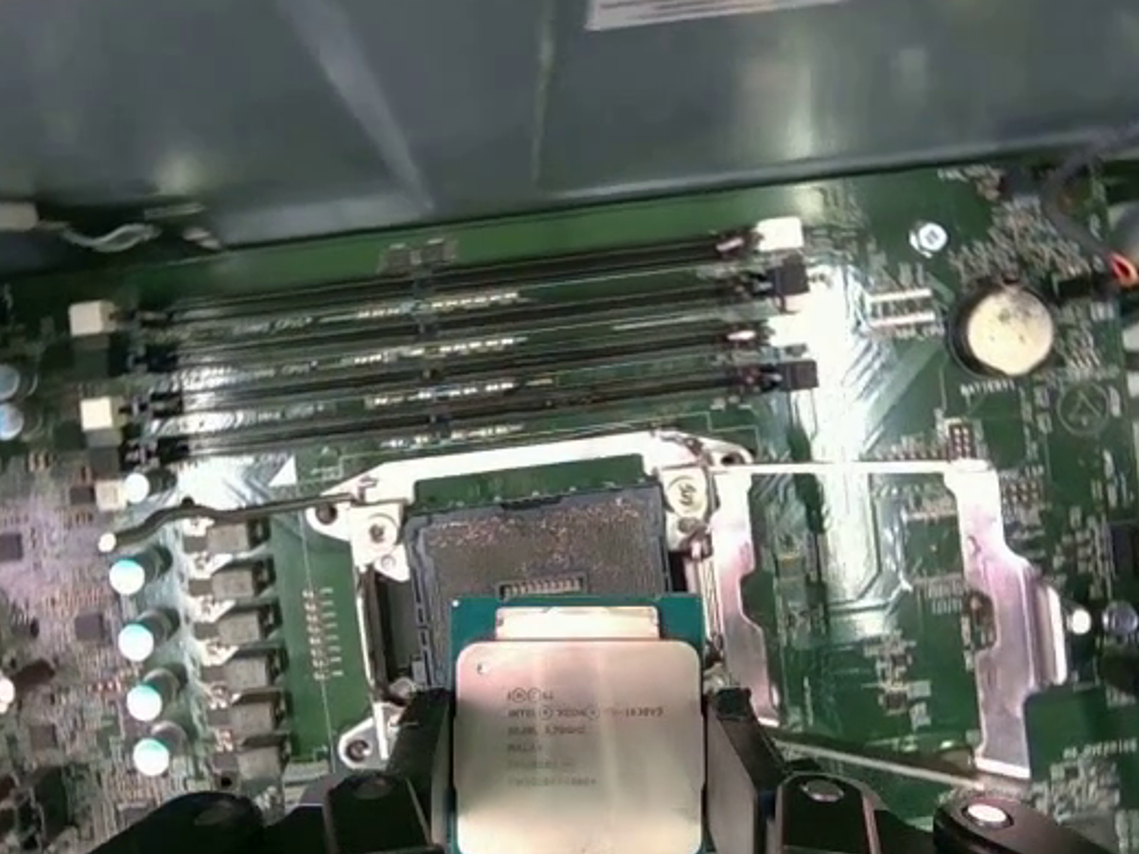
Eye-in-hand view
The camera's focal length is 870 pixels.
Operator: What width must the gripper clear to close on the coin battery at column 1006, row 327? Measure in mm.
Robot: It measures about 23mm.
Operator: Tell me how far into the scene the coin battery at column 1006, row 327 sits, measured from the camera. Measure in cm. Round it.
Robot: Around 20cm.
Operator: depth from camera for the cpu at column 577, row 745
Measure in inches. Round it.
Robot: Its depth is about 6in.
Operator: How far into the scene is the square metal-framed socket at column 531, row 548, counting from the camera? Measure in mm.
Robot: Looks like 199mm.
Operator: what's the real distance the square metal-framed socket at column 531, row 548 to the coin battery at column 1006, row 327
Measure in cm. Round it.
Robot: ~12cm
